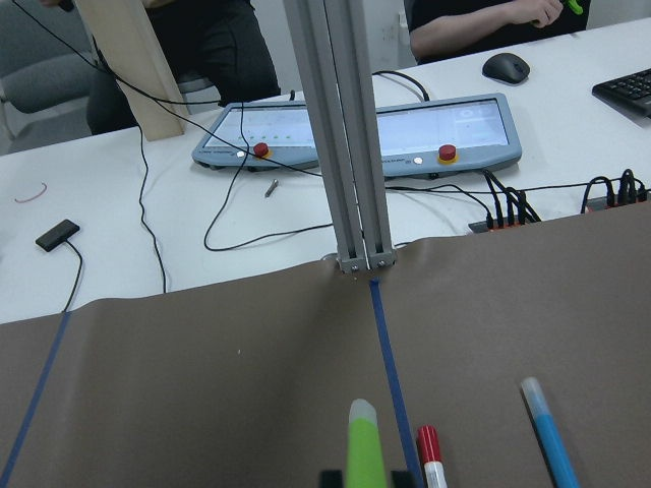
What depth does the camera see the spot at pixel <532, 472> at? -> 38.5 cm.
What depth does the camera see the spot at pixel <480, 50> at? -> 125.3 cm.
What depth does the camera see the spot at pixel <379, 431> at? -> 43.3 cm.
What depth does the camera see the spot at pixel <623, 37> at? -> 109.1 cm.
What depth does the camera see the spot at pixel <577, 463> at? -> 38.4 cm.
